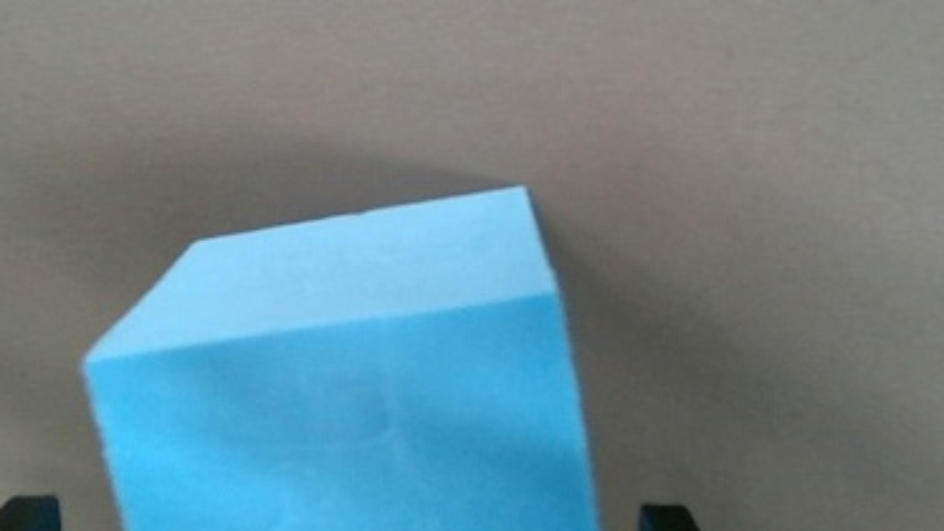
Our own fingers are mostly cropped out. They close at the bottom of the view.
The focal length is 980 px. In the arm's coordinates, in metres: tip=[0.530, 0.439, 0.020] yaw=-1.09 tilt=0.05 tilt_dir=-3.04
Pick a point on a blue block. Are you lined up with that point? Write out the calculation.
Blue block: at (335, 403)
Where the gripper would land: (359, 524)
Error right in the picture: about 0.002 m
Error up in the picture: about 0.038 m
Picture right, in the arm's axes = (cos(yaw), sin(yaw)) = (cos(-1.09), sin(-1.09)) = (0.462, -0.887)
Picture up, in the arm's axes = (-sin(yaw), cos(yaw)) = (0.887, 0.462)
Move = error right * picture right + error up * picture up = 0.002 * (0.462, -0.887) + 0.038 * (0.887, 0.462) = (0.035, 0.016) m
Goal = tip + move = (0.530, 0.439) + (0.035, 0.016) = (0.565, 0.455) m
Distance to move = sqrt(0.035^2 + 0.016^2) = 0.038 m
Lined up (within 0.02 m)? 0.038 >= 0.02, so no
